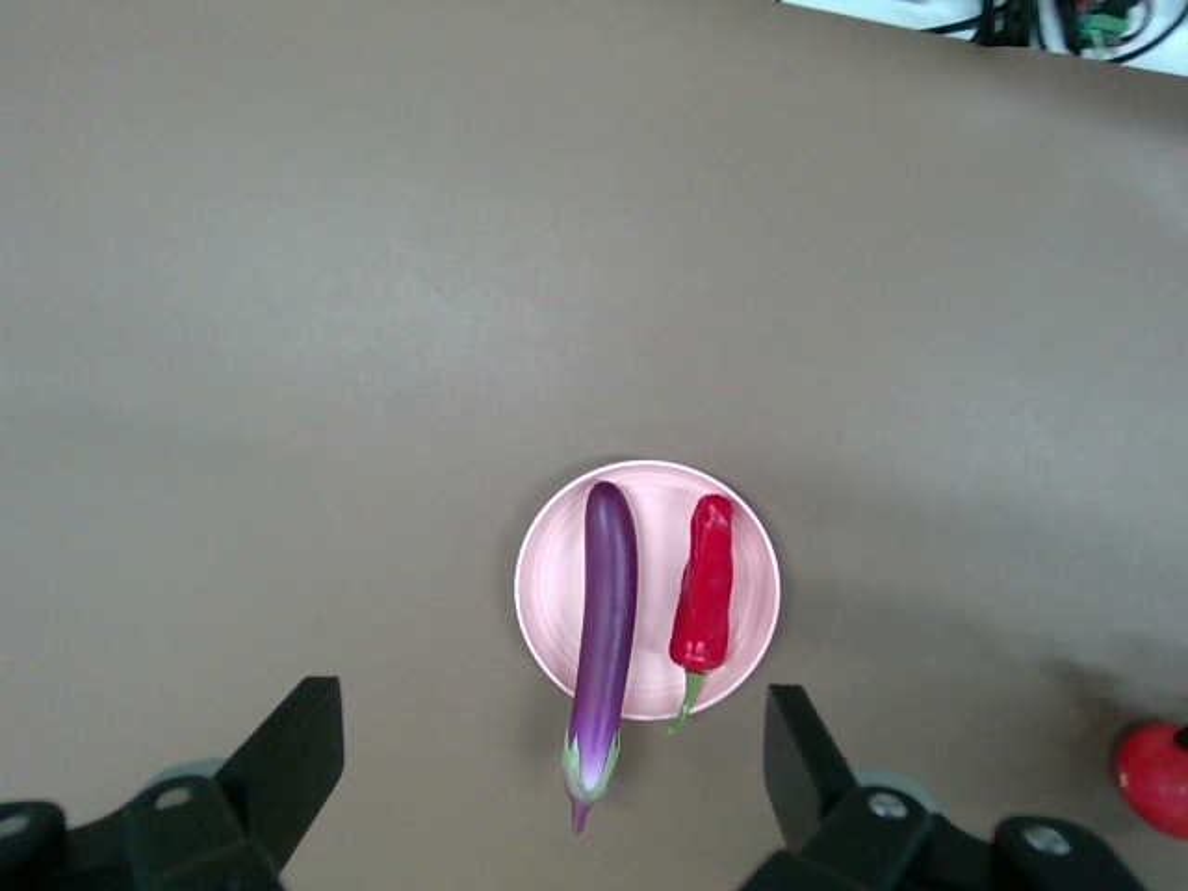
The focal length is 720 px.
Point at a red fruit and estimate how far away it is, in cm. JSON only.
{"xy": [1153, 756], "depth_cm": 49.9}
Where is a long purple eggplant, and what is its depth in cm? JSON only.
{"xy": [613, 555], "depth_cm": 51.7}
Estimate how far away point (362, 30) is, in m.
0.545
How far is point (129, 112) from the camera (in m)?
0.559
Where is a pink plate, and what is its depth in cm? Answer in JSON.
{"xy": [661, 490], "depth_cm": 55.2}
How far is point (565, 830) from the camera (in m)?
0.584
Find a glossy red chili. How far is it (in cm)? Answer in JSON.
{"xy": [698, 641], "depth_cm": 51.7}
